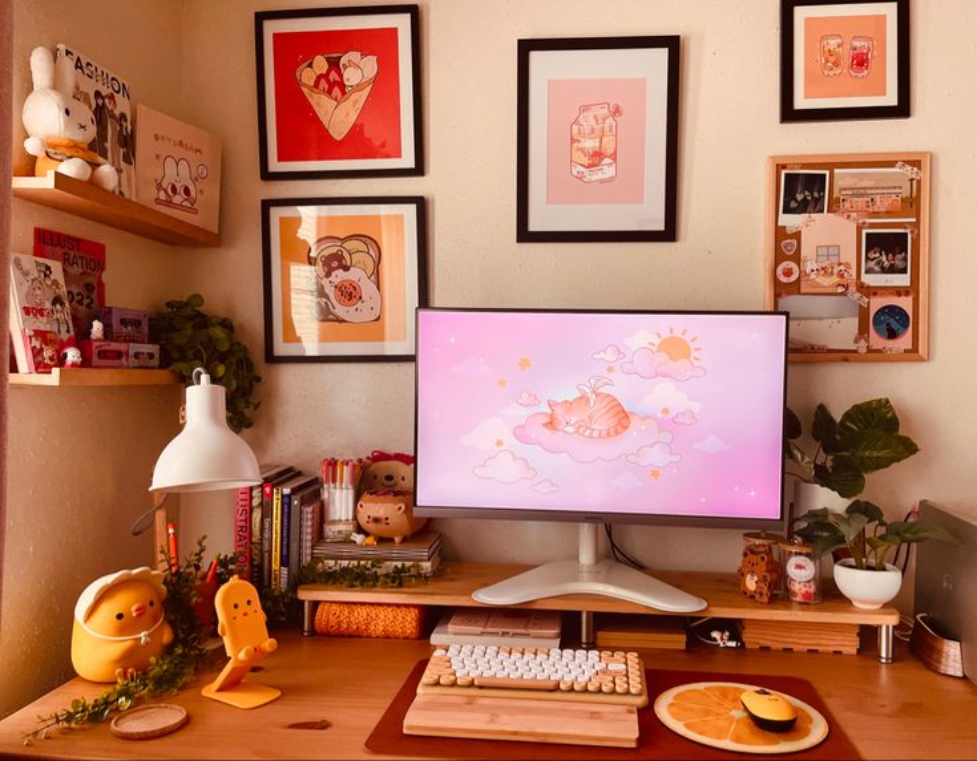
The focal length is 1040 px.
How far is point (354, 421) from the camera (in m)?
1.966
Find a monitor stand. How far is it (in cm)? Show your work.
Position in the image: (589, 582)
Endpoints: (472, 592), (706, 603)
Apparent span = √((706 − 472)² + (603 − 592)²) = 234 px
Physical span ≈ 38.4 cm
Depth = focal length × physical span / apparent span = 1040 × 38.4 / 234 = 170.7 cm
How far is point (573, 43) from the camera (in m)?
1.883
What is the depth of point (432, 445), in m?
1.733
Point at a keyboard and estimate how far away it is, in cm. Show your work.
Position in the image: (537, 674)
Endpoints: (426, 668), (644, 679)
Apparent span = √((644 − 426)² + (679 − 668)²) = 218 px
Physical span ≈ 31.4 cm
Depth = focal length × physical span / apparent span = 1040 × 31.4 / 218 = 149.8 cm
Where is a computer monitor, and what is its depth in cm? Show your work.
Position in the image: (601, 430)
Endpoints: (415, 425), (782, 433)
Apparent span = √((782 − 415)² + (433 − 425)²) = 367 px
Physical span ≈ 60.0 cm
Depth = focal length × physical span / apparent span = 1040 × 60.0 / 367 = 170.0 cm
